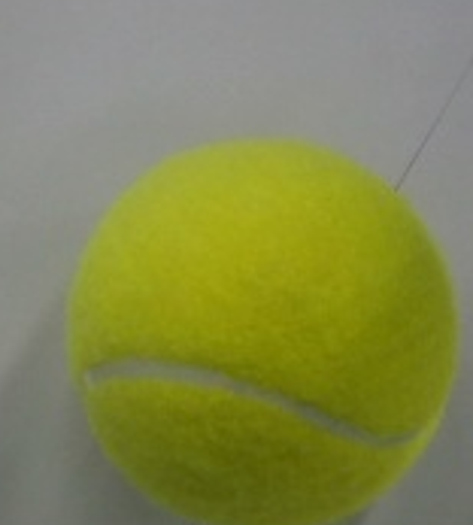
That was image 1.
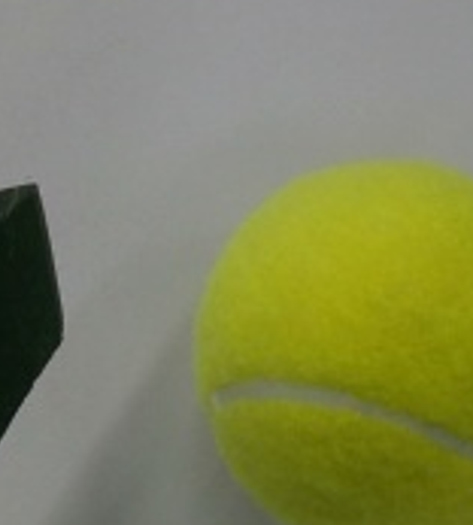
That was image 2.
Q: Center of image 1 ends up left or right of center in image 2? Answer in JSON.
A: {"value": "right"}
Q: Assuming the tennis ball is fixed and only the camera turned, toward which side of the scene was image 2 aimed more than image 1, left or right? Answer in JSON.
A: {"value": "left"}
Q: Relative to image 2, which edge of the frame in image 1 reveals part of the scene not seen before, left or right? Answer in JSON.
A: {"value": "right"}
